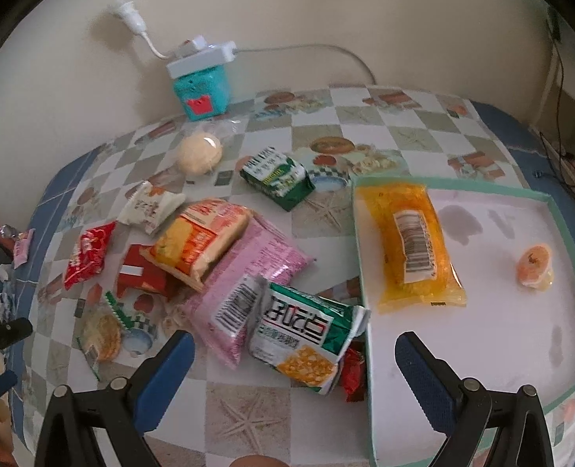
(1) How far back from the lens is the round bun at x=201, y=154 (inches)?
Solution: 10.2 inches.
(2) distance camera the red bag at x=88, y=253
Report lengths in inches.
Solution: 7.7 inches.
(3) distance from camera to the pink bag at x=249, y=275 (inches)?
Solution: 6.4 inches.
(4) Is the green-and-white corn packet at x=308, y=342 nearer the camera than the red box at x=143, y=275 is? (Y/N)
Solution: Y.
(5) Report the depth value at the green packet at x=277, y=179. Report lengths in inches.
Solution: 8.8 inches.
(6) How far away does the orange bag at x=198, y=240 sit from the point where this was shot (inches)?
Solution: 6.7 inches.
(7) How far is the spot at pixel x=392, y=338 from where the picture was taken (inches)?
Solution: 6.0 inches.
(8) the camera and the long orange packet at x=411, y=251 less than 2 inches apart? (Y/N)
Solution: N.
